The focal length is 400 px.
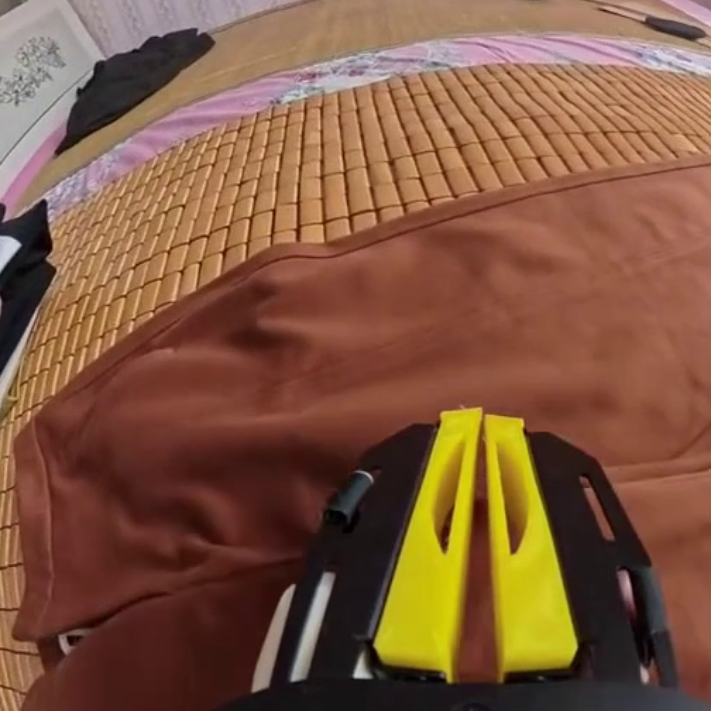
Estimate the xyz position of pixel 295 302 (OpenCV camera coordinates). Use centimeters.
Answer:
(-4.5, -3.9, 30.3)

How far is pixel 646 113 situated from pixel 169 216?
61.3 centimetres

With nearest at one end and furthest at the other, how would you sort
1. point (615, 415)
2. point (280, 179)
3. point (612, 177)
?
point (615, 415) → point (612, 177) → point (280, 179)

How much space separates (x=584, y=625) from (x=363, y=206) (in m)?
0.37

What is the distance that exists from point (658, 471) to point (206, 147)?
2.155 feet

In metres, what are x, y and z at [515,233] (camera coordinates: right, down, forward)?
(0.124, -0.103, 0.301)

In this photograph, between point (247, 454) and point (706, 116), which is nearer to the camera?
point (247, 454)

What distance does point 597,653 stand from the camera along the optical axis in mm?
44

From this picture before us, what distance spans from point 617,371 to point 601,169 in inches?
9.49

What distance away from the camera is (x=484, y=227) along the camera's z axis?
12.22 inches

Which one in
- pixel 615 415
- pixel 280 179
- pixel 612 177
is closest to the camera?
pixel 615 415

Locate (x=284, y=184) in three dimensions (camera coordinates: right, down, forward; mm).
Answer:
(-85, -184, 427)

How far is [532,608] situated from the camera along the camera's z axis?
0.184ft

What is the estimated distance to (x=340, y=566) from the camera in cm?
7.4

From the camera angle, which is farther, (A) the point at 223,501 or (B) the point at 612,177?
(B) the point at 612,177

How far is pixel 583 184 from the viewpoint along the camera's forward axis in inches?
12.64

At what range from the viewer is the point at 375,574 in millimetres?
70

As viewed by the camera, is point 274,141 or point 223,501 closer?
point 223,501

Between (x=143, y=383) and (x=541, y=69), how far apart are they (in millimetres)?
645

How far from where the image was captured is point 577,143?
363mm

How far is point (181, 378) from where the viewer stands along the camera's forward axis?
285 millimetres

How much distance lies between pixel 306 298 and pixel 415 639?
0.27m

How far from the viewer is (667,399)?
0.20 metres
